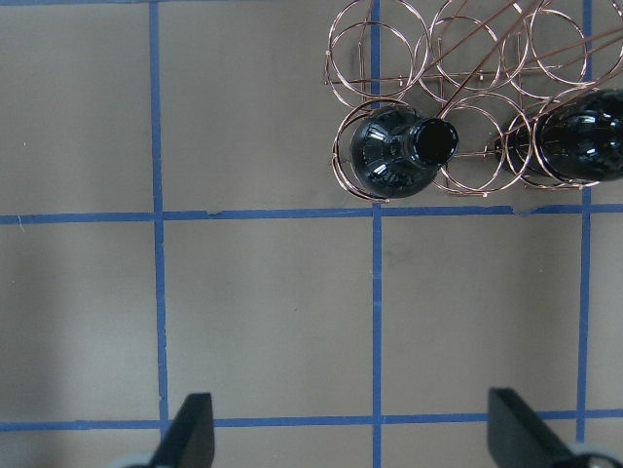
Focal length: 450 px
| 3D dist pixel (262, 98) to pixel (159, 45) | 12.6 centimetres |
| pixel (567, 378) range from camera | 51.8 centimetres |
| estimated depth of pixel (196, 155) | 49.8 centimetres |
